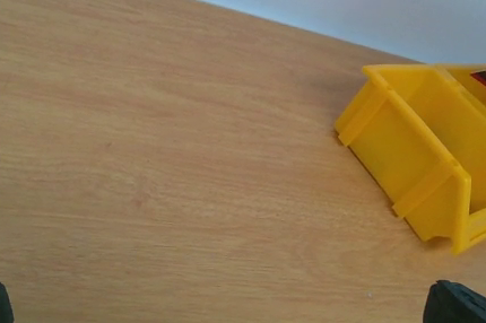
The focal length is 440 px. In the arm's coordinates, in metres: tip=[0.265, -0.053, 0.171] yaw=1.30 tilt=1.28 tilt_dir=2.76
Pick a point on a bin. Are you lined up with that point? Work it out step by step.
Bin: pixel (444, 165)
Spot straight below the gripper: below the picture
Offset right in the picture ≈ 0.228 m
Offset up in the picture ≈ 0.207 m
Picture right, in the arm's axes = (cos(yaw), sin(yaw)) = (cos(1.30), sin(1.30)) = (0.267, 0.964)
Picture up, in the arm's axes = (-sin(yaw), cos(yaw)) = (-0.964, 0.267)
Move = offset right × picture right + offset up × picture up = 0.228 × (0.267, 0.964) + 0.207 × (-0.964, 0.267) = (-0.139, 0.275) m
Target = tip + move = (0.265, -0.053) + (-0.139, 0.275) = (0.126, 0.222) m
Length of the move = √((-0.139)² + 0.275²) = 0.308 m
Lined up (within 0.02 m)? 0.308 ≥ 0.02, so no
